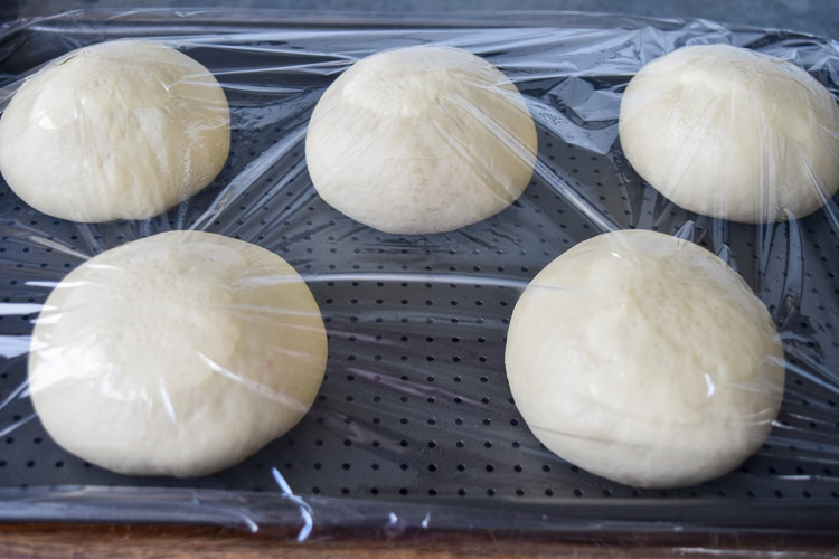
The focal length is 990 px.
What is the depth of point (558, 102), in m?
0.458
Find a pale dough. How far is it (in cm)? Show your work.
Position in the image: (177, 354)
Edges: (29, 384), (322, 325)
Size in pixels = sqrt((322 - 29)**2 + (384 - 325)**2) = 299 px
True size ~ 10.5 cm
Depth = focal length * true size / size in pixels = 990 * 10.5 / 299 = 34.8 cm
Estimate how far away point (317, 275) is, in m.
0.398
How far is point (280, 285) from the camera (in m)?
0.375
